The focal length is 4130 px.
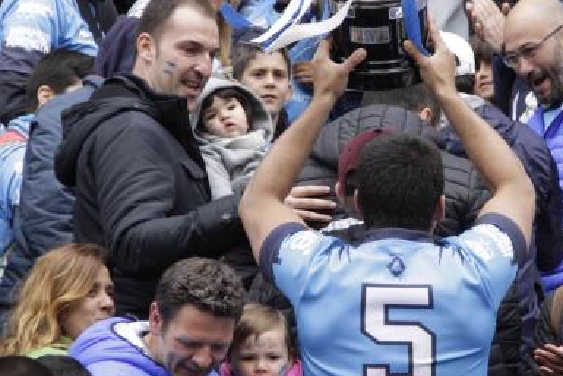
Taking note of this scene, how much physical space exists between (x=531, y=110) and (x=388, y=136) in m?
4.19

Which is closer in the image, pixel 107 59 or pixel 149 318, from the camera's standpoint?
pixel 149 318

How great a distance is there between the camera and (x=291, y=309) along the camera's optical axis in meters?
11.6

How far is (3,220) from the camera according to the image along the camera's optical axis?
14371 millimetres

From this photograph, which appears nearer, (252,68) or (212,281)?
(212,281)

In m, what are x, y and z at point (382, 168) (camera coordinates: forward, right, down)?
(10.31, 0.25, -0.05)

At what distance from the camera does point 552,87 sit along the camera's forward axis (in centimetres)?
1418

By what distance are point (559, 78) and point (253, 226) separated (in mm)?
3729

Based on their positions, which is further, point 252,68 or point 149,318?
point 252,68

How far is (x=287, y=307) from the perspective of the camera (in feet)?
38.2

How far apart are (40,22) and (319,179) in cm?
389

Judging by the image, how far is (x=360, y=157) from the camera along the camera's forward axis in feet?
34.6

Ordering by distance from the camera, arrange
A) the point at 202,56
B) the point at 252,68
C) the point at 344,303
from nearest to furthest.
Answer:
the point at 344,303 < the point at 202,56 < the point at 252,68

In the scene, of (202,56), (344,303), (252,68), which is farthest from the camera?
(252,68)

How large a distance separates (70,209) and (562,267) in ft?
5.30

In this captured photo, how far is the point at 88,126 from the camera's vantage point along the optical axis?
12099 millimetres

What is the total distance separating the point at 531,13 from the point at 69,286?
2.89 meters

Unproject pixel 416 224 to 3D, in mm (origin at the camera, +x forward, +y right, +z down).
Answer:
(10393, 338, 92)

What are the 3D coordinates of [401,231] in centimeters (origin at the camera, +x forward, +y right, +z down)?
(1034, 30, 11)

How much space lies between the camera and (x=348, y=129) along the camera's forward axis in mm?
11755

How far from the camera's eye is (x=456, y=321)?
10.2 m

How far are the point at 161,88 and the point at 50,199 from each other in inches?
35.7

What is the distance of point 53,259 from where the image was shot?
11748 mm
